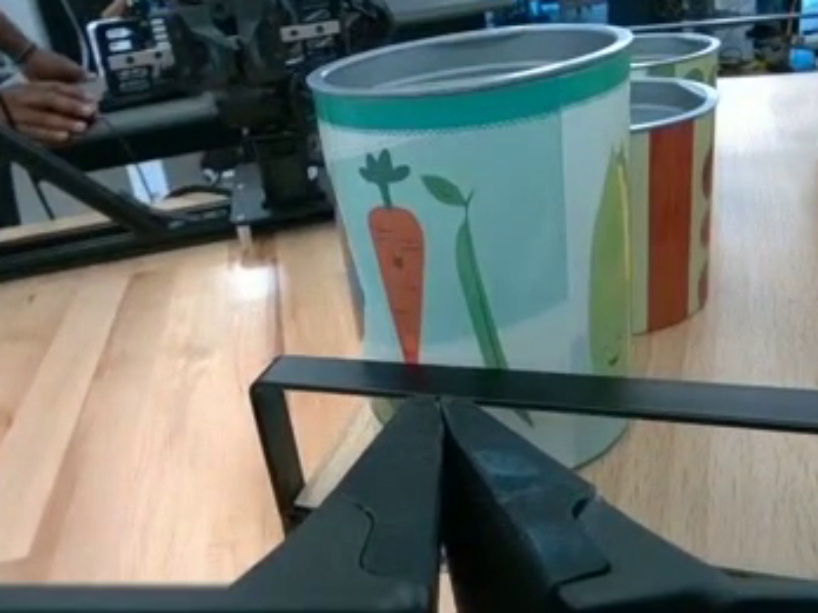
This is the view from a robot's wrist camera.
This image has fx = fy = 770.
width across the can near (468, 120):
5.9 cm.
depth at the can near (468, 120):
13.3 cm.
